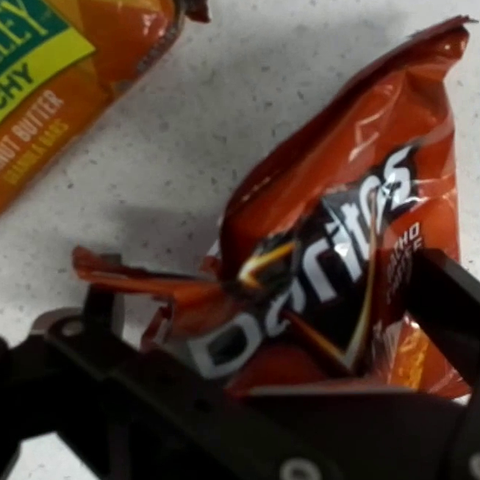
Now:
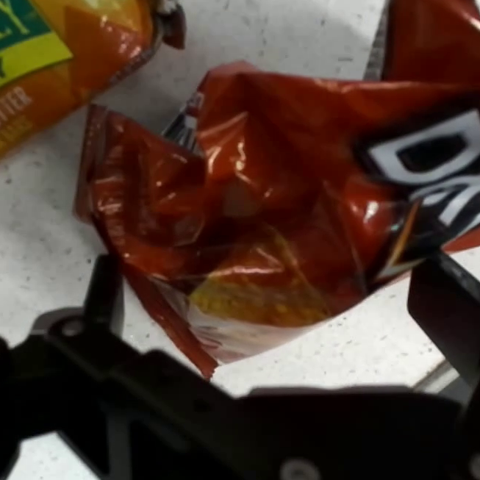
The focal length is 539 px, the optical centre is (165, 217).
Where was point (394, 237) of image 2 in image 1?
moved
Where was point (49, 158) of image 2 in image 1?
[103, 154]
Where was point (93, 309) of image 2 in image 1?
on the gripper
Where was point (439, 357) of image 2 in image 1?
out of view
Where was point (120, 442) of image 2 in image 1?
on the gripper
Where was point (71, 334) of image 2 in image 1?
on the gripper
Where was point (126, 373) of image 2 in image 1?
on the gripper
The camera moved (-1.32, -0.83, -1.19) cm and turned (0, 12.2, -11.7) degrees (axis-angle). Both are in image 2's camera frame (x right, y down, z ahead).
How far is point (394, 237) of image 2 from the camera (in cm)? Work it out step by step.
Same point in image 1: it moved, so can't triangulate
Depth by eye ≈ 11.9 cm
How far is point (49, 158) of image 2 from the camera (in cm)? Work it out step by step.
Same point in image 1: (103, 154)
Lens distortion: small
With the camera's turn undone = (103, 154) rotated by (0, -12.2, 11.7) degrees = (-2, 127)
Parallax in x = -2 − 49 = -51 px
Pixels from centre = -2 − 165 = -167 px
Depth = (focal length × move right − pixels from centre × move ahead) ÷ parallax = (539 × (-1.32) − (-167) × (-1.19)) ÷ (-51) = (-711.48 − 198.73) ÷ (-51) = -910.21 ÷ (-51) = 17.8 cm
